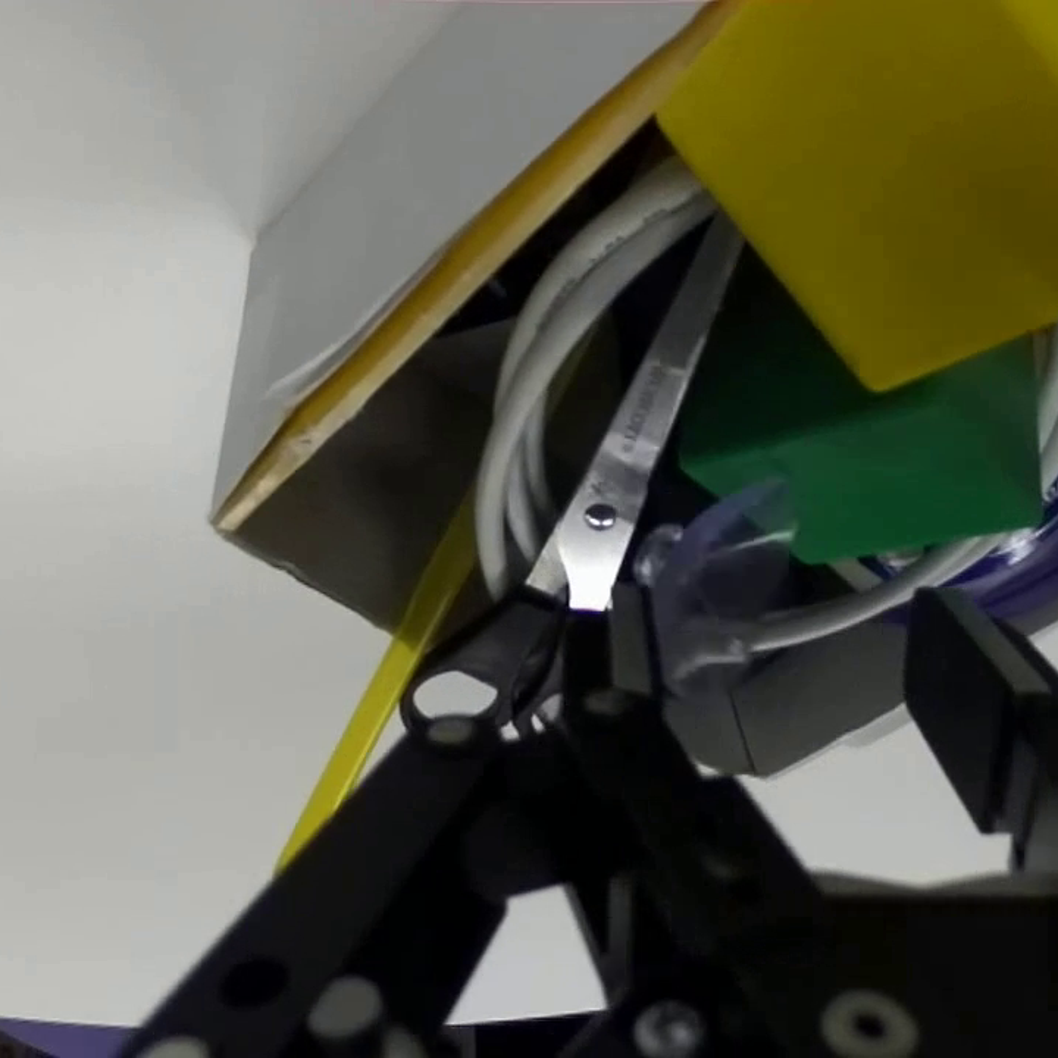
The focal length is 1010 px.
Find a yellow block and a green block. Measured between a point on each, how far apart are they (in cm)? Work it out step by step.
Yellow block: pixel (954, 177), depth: about 10.7 cm
Green block: pixel (895, 457), depth: about 17.2 cm
Difference across the image: about 2.9 cm
Depth difference = 17.2 - 10.7 = 6.5 cm
Distance = sqrt(difference across the image^2 + depth difference^2) = sqrt(2.9^2 + 6.5^2) = 7.1 cm
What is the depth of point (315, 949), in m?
0.085
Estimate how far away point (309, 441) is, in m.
0.174
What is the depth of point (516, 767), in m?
0.118
